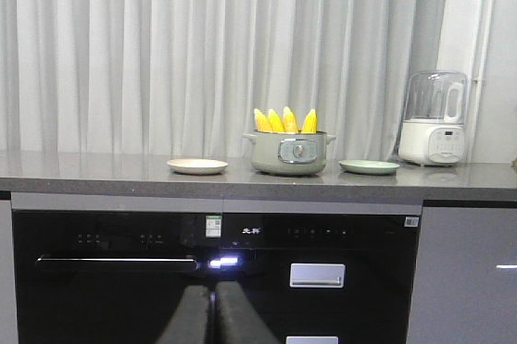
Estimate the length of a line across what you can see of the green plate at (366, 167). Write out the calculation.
True size ≈ 17.9 cm
Edge pixels: (341, 167), (397, 167)
Size in pixels = 397 - 341 = 56 px
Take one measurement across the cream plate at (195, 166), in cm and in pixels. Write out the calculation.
True size ≈ 18.0 cm
Edge pixels: (169, 166), (226, 166)
Size in pixels = 226 - 169 = 57 px
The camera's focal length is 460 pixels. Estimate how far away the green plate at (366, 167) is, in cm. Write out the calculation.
Distance = focal length × true size / size in pixels = 460 × 17.9 / 56 = 147.0 cm
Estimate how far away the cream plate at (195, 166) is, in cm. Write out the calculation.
Distance = focal length × true size / size in pixels = 460 × 18.0 / 57 = 145.3 cm
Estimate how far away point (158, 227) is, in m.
1.252
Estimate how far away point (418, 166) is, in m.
1.751
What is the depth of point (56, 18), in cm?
175.4
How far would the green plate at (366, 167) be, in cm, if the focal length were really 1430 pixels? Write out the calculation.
Distance = focal length × true size / size in pixels = 1430 × 17.9 / 56 = 457.1 cm
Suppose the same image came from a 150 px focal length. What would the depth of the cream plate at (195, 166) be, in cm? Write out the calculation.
Distance = focal length × true size / size in pixels = 150 × 18.0 / 57 = 47.4 cm
